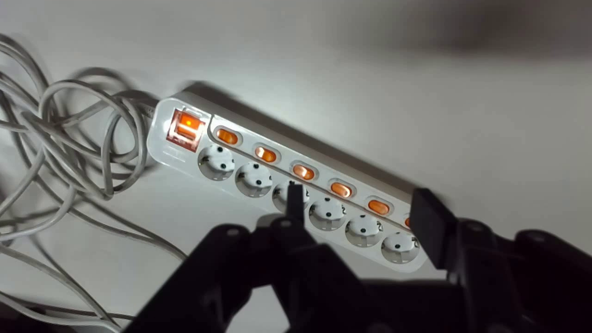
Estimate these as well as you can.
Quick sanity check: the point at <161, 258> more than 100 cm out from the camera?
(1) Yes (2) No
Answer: (2)
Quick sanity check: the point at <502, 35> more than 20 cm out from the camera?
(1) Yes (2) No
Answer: (1)
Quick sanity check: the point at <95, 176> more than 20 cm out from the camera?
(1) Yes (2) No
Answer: (1)
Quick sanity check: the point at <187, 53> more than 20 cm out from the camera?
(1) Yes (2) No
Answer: (1)
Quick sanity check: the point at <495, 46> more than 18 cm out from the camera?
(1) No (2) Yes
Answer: (2)
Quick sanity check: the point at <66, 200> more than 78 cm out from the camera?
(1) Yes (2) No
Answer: (2)
